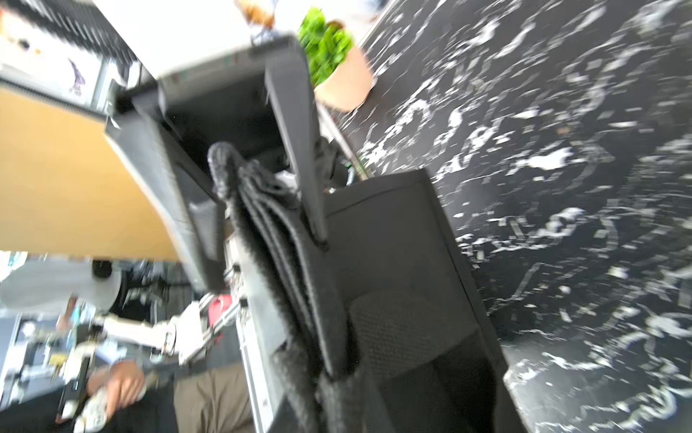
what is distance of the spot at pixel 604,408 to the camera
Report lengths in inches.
10.7 inches
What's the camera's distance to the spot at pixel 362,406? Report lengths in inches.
2.5 inches
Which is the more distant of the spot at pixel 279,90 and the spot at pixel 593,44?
the spot at pixel 593,44
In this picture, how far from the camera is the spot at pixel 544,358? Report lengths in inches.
12.2 inches
